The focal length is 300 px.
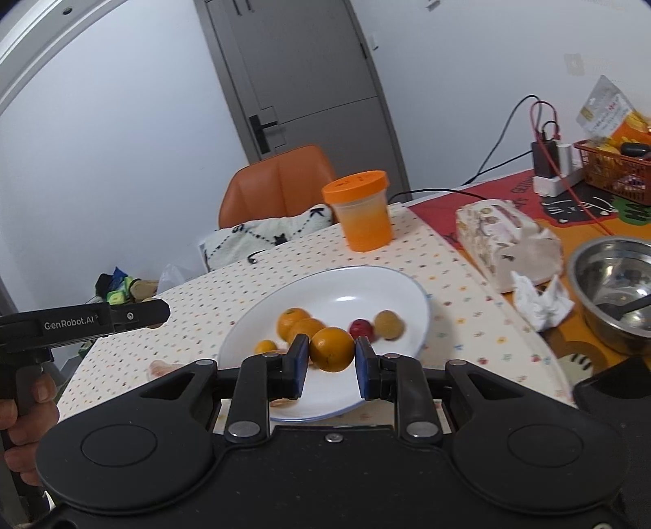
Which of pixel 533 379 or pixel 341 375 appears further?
pixel 341 375

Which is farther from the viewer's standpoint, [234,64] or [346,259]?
[234,64]

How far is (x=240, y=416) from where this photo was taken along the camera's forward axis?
0.199 feet

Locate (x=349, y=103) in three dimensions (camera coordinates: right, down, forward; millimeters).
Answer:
(89, -975, 1599)

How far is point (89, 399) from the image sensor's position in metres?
0.323

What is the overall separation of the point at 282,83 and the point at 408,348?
1.719 metres

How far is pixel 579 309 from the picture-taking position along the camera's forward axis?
221 millimetres

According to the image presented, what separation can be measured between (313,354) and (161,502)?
0.097 m

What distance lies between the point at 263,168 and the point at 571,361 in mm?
1063

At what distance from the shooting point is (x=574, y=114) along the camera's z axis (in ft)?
1.588

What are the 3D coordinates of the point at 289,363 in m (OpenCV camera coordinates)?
(-0.016, 0.032, 0.100)

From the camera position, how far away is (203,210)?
67.47 inches

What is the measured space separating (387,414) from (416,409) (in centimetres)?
16.7

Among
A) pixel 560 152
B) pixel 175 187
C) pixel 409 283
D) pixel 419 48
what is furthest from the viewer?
pixel 175 187

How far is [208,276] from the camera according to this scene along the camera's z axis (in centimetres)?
60.5

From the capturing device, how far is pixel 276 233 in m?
0.949

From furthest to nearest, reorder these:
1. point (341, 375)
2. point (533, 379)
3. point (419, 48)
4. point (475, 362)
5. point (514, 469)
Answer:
point (419, 48), point (341, 375), point (475, 362), point (533, 379), point (514, 469)

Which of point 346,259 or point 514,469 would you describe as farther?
point 346,259

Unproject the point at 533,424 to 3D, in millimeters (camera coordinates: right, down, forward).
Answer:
(44, 35, 50)

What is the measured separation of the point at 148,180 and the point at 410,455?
1.995 meters

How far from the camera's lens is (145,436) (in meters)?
0.047

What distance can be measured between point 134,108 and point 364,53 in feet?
4.703

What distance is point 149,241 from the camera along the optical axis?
171.2 cm
